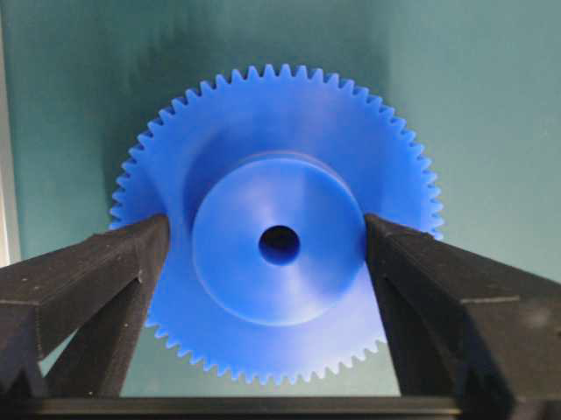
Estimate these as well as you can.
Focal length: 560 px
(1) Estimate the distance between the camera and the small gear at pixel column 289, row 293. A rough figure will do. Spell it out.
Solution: sixteen centimetres
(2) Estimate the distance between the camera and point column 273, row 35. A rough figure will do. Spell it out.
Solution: seventeen centimetres
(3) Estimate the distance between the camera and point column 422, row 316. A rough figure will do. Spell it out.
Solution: eleven centimetres
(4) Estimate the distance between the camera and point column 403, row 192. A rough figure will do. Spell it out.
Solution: sixteen centimetres
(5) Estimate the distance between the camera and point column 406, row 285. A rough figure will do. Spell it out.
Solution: twelve centimetres
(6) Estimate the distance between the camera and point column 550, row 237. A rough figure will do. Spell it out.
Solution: eighteen centimetres
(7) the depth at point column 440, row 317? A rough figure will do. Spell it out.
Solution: ten centimetres
